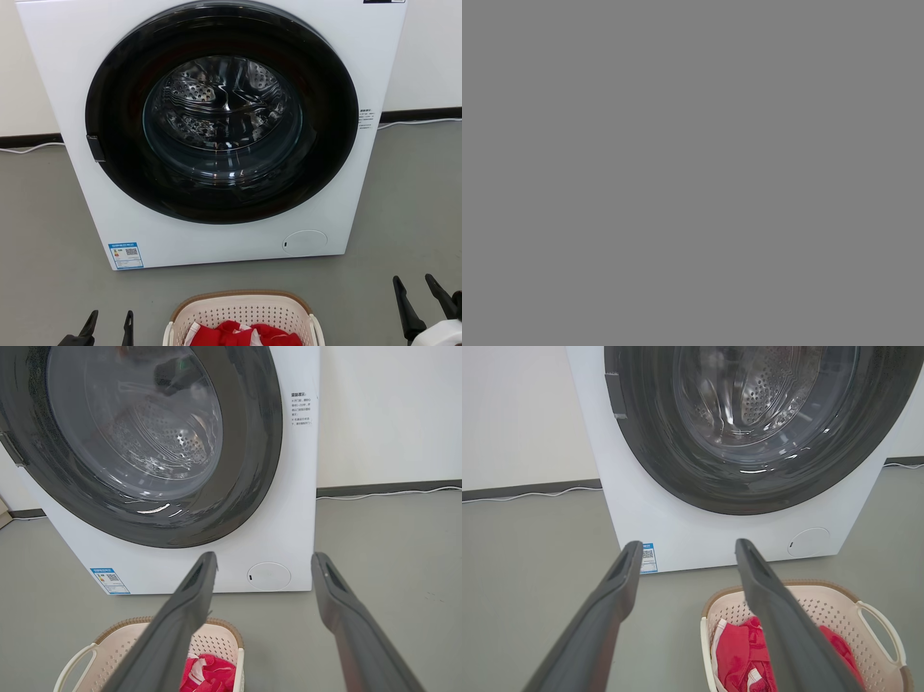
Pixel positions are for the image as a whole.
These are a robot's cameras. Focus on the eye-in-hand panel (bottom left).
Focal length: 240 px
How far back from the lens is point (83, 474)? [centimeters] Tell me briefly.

It's 48.3 cm away.

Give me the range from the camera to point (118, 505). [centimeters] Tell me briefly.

Point (118, 505) sits about 49.1 cm away.

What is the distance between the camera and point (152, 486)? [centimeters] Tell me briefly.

Roughly 47.8 cm from the viewpoint.

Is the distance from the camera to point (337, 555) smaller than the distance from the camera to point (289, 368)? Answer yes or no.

No.

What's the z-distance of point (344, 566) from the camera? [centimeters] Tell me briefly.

The depth is 57.6 cm.

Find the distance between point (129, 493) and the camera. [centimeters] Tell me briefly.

Around 48.6 cm.

